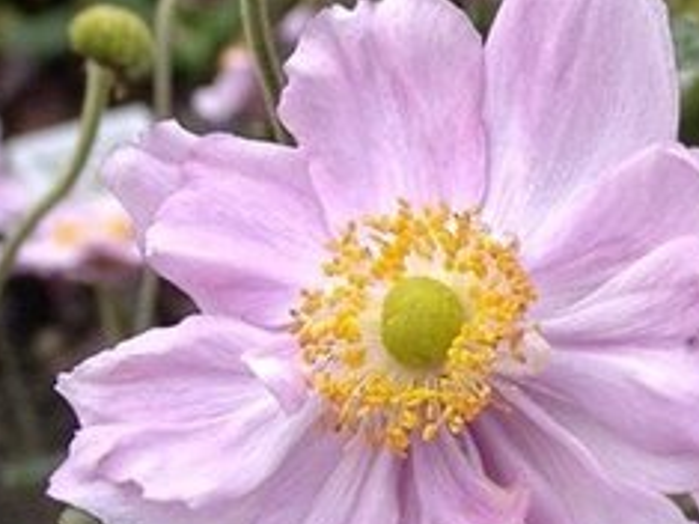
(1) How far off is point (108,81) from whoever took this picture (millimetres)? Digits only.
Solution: 340
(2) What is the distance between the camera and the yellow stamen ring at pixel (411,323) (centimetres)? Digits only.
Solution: 27.4
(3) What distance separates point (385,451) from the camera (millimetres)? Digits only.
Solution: 283
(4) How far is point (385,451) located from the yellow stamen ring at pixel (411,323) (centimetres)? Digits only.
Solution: 1.4
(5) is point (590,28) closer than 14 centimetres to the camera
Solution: no
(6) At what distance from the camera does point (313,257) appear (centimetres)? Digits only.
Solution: 28.3
